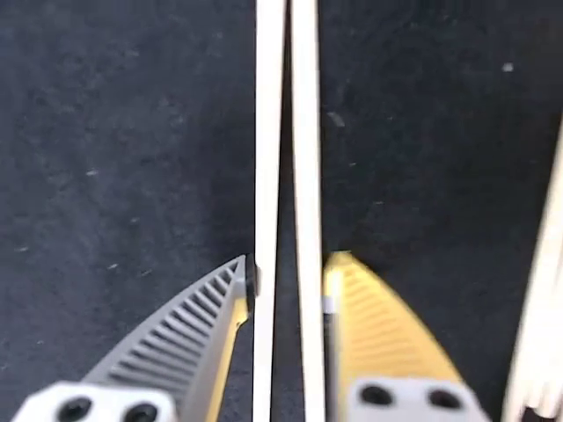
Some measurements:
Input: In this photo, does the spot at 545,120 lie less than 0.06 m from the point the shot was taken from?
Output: No
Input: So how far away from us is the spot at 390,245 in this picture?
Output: It's about 10.6 cm away.
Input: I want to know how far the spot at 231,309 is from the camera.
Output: Depth: 10.0 cm.
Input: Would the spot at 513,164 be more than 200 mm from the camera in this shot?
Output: No
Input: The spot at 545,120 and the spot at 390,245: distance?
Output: Approximately 4.6 cm.
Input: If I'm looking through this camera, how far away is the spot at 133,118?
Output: About 9.0 cm.
